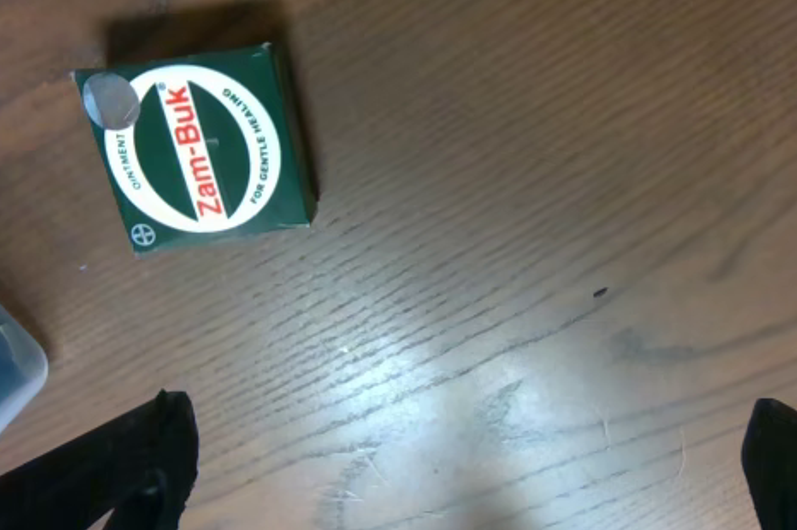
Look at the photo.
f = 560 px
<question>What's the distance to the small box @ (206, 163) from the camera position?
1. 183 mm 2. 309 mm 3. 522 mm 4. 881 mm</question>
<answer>1.</answer>
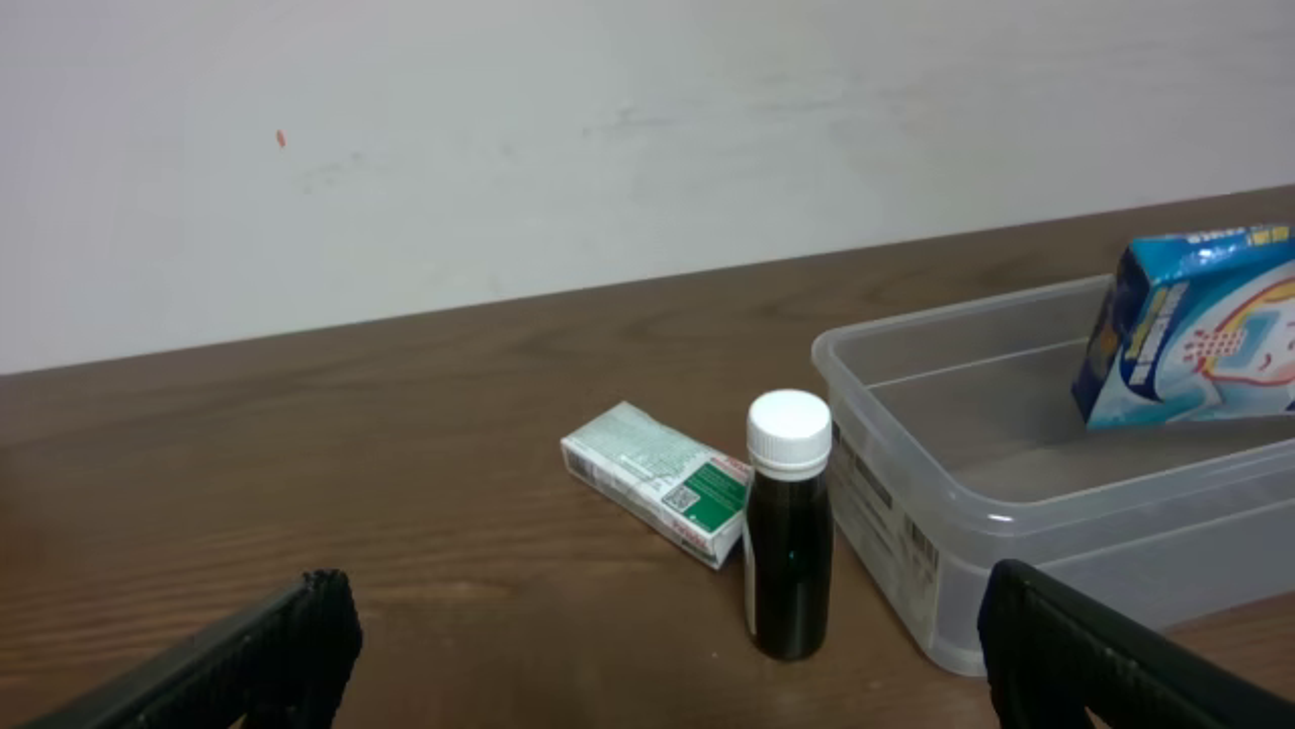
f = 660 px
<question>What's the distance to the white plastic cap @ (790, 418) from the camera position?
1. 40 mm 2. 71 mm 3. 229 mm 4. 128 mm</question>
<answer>3.</answer>
